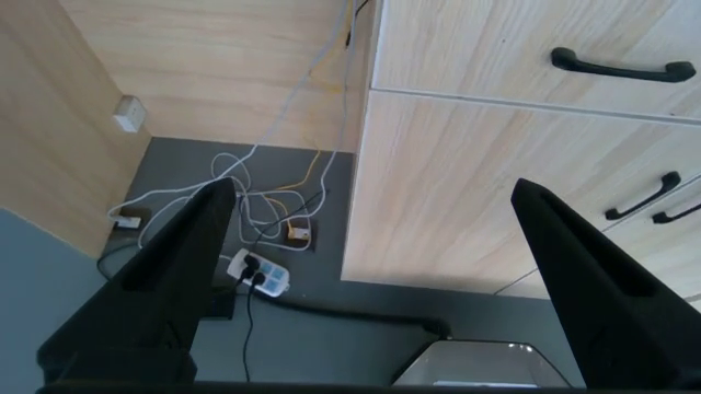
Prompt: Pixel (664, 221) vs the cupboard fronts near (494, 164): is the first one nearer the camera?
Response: No

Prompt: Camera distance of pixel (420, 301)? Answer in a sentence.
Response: From the look of it, pixel (420, 301) is 39.7 in from the camera.

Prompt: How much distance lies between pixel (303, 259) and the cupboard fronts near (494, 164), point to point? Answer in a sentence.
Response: The vector from pixel (303, 259) to the cupboard fronts near (494, 164) has a length of 26.5 in.

